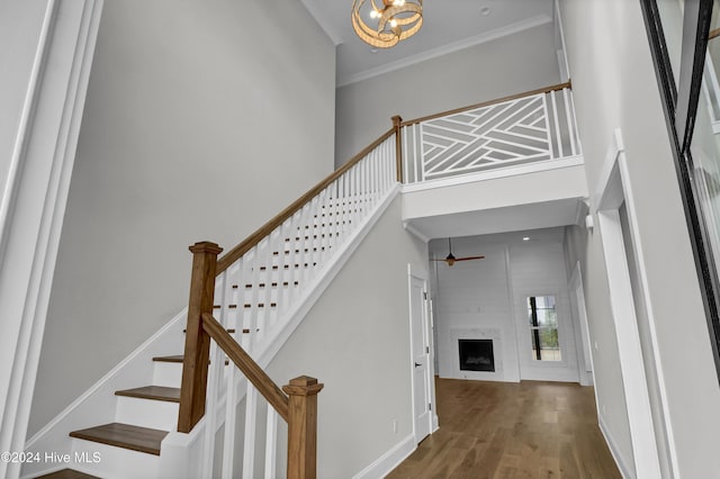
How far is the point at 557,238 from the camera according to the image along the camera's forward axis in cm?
946

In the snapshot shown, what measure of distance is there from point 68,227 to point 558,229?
896cm

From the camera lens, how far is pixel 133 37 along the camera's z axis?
318cm

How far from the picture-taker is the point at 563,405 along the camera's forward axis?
6570mm

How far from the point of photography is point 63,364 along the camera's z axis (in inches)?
97.2

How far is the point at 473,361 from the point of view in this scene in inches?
395

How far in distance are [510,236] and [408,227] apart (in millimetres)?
5750

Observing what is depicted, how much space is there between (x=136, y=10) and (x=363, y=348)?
3.53m

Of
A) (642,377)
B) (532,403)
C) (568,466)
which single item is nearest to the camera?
(642,377)

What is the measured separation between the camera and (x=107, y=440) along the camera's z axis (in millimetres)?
2213

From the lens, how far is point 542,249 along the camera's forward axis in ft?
32.6

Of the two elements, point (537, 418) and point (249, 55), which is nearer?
point (249, 55)

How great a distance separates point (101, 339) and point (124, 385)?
367 mm

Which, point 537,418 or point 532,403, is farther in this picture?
point 532,403

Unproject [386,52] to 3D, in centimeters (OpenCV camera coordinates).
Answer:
(50, -357, 721)

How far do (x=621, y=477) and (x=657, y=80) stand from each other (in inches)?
144

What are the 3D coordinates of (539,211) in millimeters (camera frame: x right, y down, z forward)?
(2098, -322, 4426)

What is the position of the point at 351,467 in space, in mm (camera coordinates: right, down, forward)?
(-67, 1807, 3002)

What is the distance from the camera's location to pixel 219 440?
200 centimetres

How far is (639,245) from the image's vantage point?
74.8 inches

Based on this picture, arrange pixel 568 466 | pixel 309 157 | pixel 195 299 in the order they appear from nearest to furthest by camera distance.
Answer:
1. pixel 195 299
2. pixel 568 466
3. pixel 309 157

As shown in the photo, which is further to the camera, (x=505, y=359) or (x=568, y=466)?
(x=505, y=359)

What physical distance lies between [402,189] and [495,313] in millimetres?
6657
